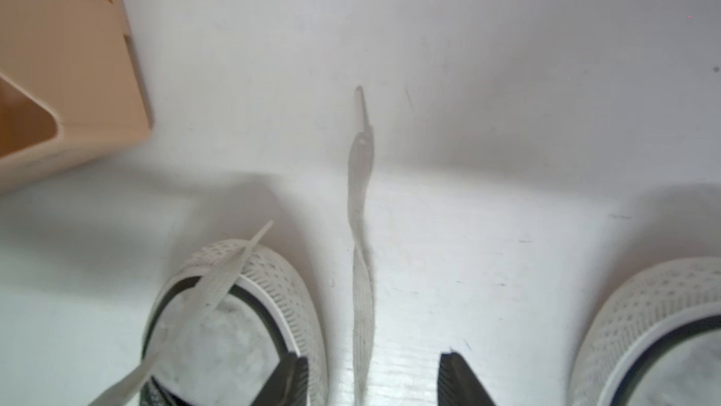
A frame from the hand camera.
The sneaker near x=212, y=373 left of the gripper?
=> yes
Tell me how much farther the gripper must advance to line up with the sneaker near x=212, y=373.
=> 2.6cm
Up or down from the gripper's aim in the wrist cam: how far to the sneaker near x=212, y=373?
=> down by 3.7cm
